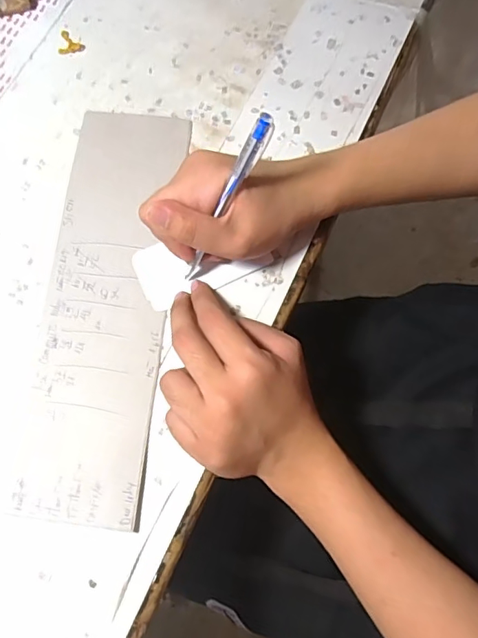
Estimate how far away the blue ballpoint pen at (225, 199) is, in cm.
32.7
